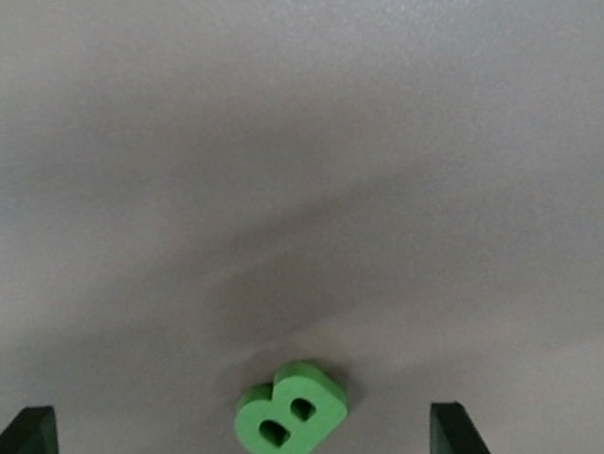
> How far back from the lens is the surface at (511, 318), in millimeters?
about 190 millimeters
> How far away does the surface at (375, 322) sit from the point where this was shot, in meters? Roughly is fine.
about 0.19 meters
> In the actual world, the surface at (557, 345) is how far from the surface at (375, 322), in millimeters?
about 54 millimeters
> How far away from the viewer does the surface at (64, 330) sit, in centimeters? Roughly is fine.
about 19 centimeters
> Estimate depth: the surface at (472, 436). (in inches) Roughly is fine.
about 5 inches
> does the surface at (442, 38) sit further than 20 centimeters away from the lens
no
